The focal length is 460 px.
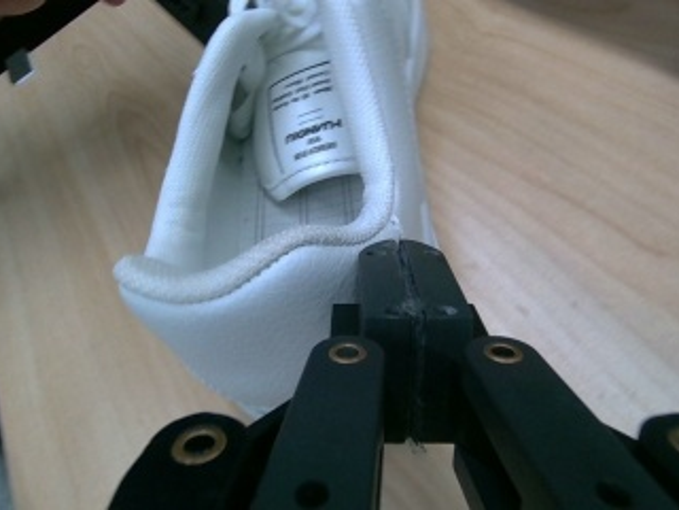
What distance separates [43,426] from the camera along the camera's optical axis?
0.21m

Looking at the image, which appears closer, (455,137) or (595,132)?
(595,132)

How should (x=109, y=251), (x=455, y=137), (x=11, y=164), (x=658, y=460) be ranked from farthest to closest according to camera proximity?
(x=11, y=164)
(x=109, y=251)
(x=455, y=137)
(x=658, y=460)

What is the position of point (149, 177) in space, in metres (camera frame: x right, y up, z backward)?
(-0.110, 0.045, -0.272)

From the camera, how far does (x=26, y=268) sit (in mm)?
272

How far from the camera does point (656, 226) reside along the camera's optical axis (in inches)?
6.24

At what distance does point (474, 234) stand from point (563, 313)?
45mm

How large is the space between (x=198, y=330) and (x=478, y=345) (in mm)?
66

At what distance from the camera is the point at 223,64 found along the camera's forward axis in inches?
6.24

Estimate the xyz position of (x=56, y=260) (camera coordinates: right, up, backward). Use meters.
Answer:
(-0.160, -0.003, -0.266)

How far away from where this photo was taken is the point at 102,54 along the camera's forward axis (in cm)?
36.6

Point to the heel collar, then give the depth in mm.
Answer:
(262, 264), 99 mm

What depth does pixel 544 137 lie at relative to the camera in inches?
7.54

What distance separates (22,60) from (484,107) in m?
0.41

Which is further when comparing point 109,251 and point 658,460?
point 109,251

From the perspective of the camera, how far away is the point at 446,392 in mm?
80

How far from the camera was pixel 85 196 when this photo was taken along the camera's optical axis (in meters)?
0.28

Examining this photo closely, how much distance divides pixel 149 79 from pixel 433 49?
7.87 inches
